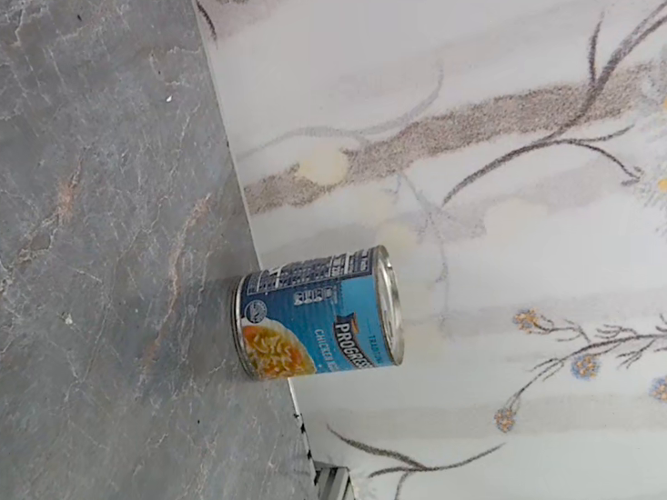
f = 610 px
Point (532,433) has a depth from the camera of 658mm.
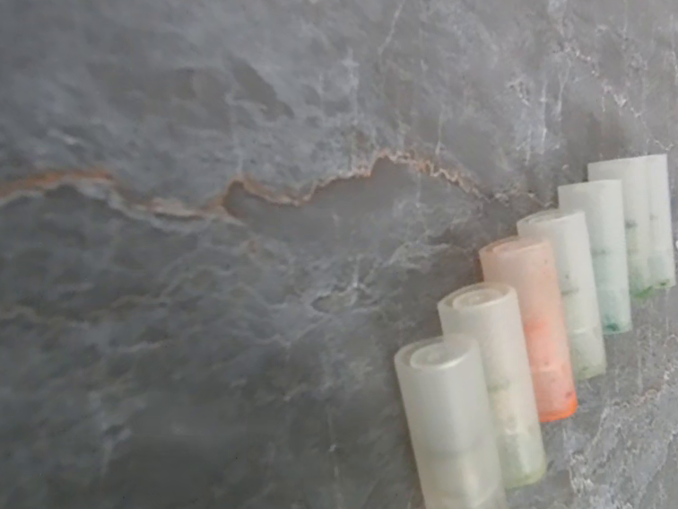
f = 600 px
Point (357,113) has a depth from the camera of 106mm.
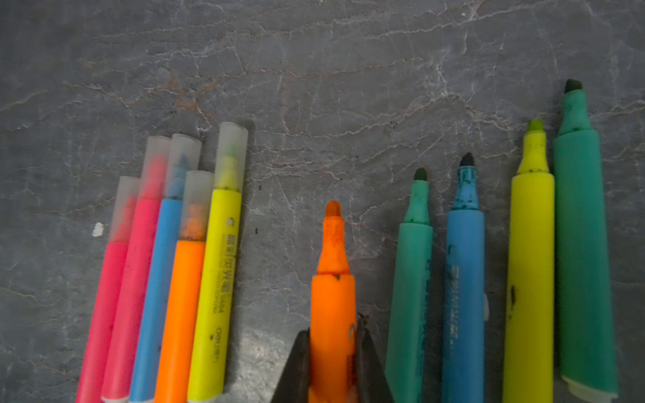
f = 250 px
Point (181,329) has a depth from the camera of 128mm.
